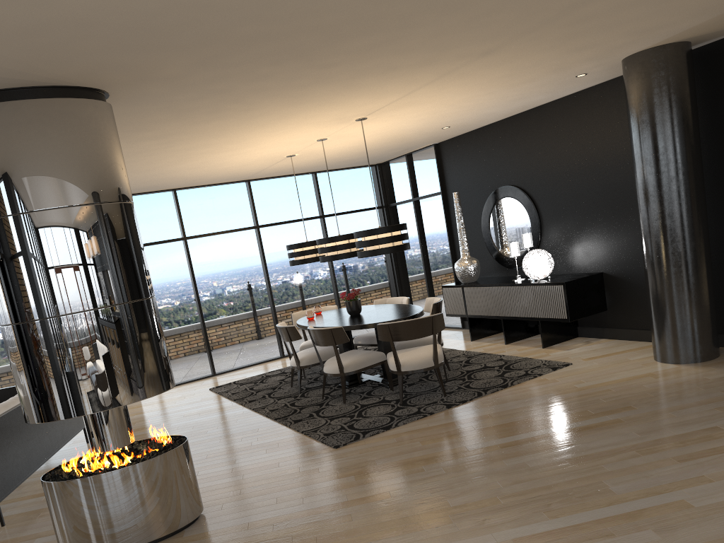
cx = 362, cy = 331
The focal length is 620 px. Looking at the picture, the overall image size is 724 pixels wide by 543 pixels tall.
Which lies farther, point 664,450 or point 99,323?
point 664,450

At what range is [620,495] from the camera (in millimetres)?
3416

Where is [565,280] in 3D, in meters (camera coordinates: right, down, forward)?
(2.23, -0.56, 6.83)

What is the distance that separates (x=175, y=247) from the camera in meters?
8.86

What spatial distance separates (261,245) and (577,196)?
4615mm

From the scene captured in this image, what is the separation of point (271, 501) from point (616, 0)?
381 cm

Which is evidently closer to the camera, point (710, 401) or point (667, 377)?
point (710, 401)

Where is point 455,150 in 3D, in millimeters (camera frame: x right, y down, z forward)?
(1298, -2499, 8647)

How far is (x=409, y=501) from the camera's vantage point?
12.5 feet

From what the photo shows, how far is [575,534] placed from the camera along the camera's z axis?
10.2ft

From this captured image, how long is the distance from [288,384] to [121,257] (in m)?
4.09

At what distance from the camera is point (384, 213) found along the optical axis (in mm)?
10328

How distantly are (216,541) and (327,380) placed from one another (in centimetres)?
380

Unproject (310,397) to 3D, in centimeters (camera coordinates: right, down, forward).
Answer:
(-56, 72, 678)

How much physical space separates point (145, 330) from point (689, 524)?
315 centimetres

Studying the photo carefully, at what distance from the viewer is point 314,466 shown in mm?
4689

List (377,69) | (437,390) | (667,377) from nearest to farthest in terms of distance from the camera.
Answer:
(377,69), (667,377), (437,390)

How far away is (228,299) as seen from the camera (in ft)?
30.4

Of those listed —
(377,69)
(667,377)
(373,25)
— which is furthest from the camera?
(667,377)

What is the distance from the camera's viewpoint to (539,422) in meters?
4.78

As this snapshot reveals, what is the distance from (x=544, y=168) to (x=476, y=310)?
192 centimetres

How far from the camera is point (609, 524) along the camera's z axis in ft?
10.3

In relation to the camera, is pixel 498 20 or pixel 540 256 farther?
pixel 540 256
